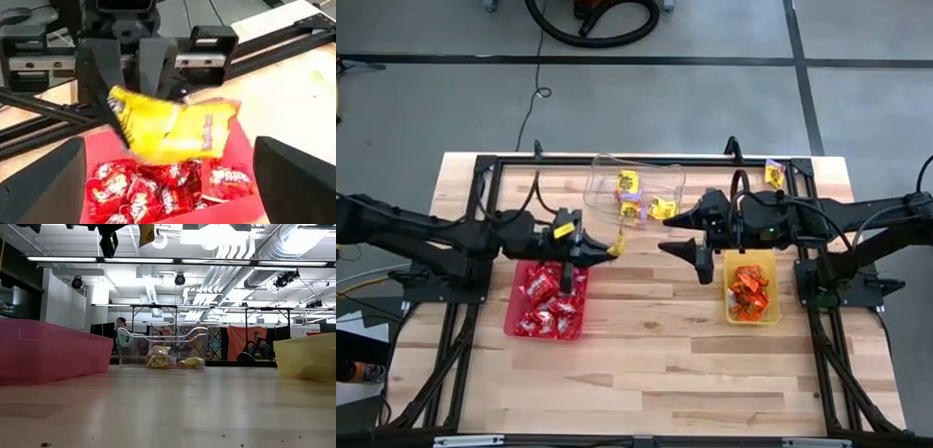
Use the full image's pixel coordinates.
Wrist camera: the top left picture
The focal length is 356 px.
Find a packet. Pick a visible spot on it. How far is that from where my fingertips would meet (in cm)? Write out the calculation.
Where the fingertips would meet: pixel (176, 150), depth: about 10.9 cm
Packet: pixel (175, 130), depth: about 18.9 cm
Forward = object depth - fingertip depth = 18.9 - 10.9 = 8.0 cm
Right of the fingertips: about 0.7 cm
Down from the fingertips: about 0.3 cm
Distance = sqrt(forward^2 + right^2 + down^2) = sqrt(8.0^2 + 0.7^2 + 0.3^2) = 8.0 cm
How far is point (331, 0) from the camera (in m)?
2.32
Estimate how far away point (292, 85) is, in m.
0.62
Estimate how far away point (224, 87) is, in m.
0.67
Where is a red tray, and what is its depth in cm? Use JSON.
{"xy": [167, 223], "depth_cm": 42.2}
